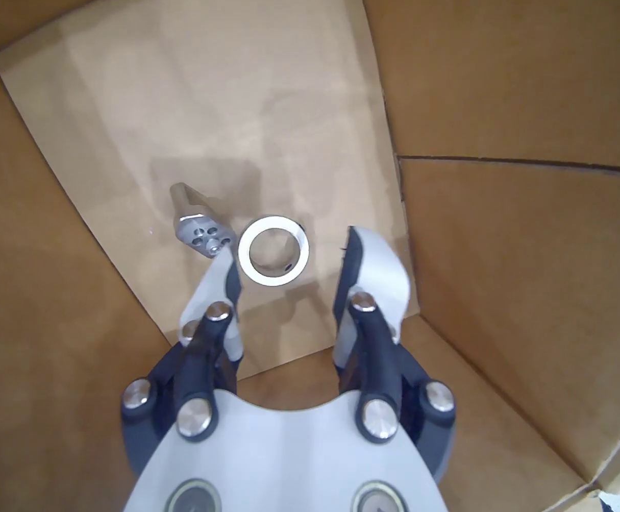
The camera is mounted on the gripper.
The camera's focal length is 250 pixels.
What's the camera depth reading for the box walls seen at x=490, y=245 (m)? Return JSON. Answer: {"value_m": 0.139}
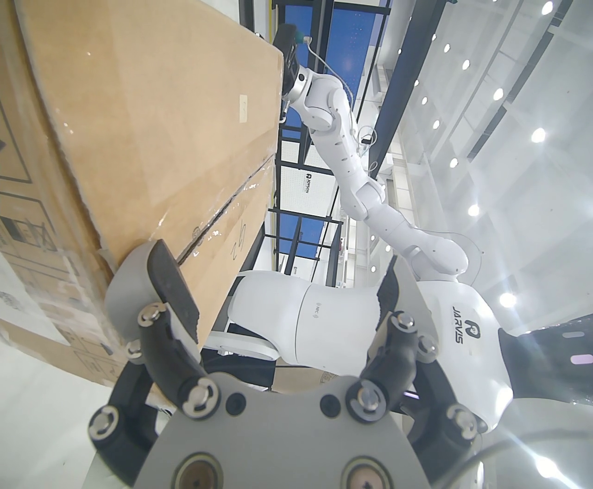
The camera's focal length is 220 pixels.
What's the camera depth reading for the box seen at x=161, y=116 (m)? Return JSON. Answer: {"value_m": 0.094}
